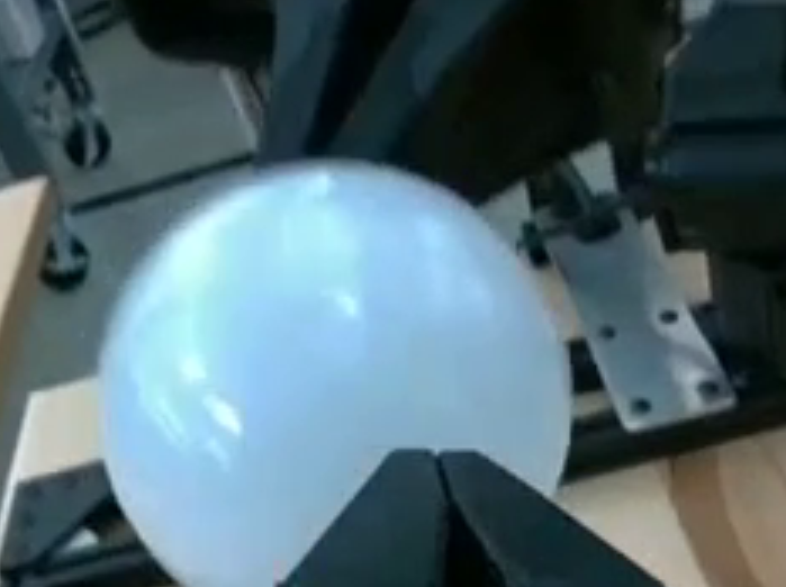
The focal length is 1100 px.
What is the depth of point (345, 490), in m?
0.129
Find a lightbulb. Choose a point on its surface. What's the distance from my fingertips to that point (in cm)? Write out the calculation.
Where the fingertips would meet: pixel (438, 498), depth ≈ 11.0 cm
Lightbulb: pixel (328, 379), depth ≈ 13.0 cm
Forward = object depth - fingertip depth = 13.0 - 11.0 = 2.0 cm
Right of the fingertips ≈ -1.1 cm
Down from the fingertips ≈ -1.0 cm
Straight-line distance = sqrt(forward^2 + right^2 + down^2) = sqrt(2.0^2 + (-1.1)^2 + (-1.0)^2) = 2.5 cm
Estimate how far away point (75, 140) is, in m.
2.742
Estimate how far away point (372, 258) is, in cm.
13.7
